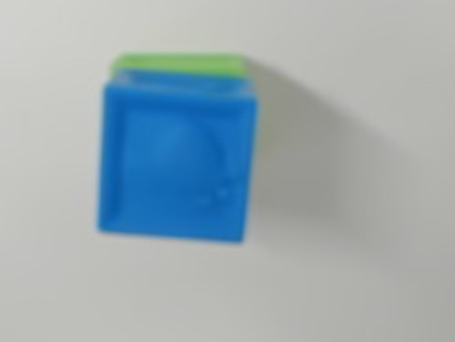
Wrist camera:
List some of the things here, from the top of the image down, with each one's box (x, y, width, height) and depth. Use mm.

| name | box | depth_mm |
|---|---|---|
| green cube | [113, 53, 136, 26] | 385 |
| blue cube | [99, 69, 159, 172] | 325 |

